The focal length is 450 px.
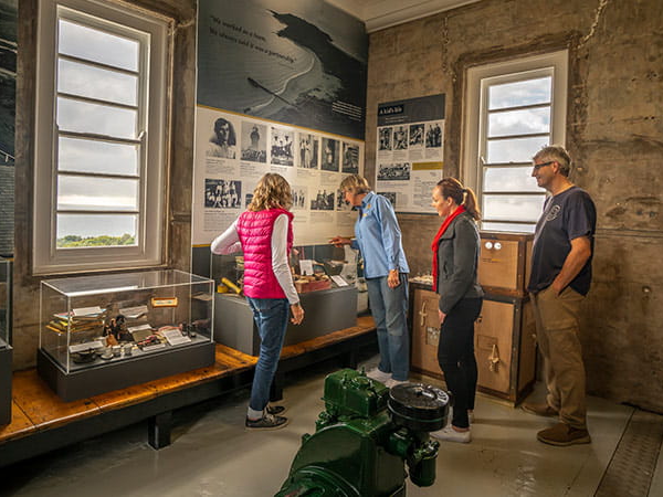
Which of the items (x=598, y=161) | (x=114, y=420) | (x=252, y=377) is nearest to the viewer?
(x=114, y=420)

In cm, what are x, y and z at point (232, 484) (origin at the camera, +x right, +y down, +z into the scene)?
(-60, 142, 271)

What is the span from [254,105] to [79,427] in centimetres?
330

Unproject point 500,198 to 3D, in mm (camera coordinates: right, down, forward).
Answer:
(1841, -551, 5028)

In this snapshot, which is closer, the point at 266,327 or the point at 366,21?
the point at 266,327

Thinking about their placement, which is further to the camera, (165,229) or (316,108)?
(316,108)

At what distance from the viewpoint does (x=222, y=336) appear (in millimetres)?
4082

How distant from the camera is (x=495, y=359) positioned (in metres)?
4.09

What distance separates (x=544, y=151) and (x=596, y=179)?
122 cm

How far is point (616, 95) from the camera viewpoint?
4.23m

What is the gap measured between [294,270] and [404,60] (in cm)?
303

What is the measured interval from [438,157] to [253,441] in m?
3.77

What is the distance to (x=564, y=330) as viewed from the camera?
11.0 ft

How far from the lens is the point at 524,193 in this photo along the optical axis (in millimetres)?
4844

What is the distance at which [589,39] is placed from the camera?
14.3 ft

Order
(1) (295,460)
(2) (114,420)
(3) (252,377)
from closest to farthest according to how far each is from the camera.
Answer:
(1) (295,460), (2) (114,420), (3) (252,377)

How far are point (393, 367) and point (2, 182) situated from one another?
3.37m

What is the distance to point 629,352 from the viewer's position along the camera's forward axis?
4225mm

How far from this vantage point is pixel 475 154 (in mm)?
5184

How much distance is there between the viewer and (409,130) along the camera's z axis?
5.65 meters

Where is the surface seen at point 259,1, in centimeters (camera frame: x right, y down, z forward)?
(-74, -252, 459)

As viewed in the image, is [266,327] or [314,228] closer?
[266,327]

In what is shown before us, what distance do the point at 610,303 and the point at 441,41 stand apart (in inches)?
133
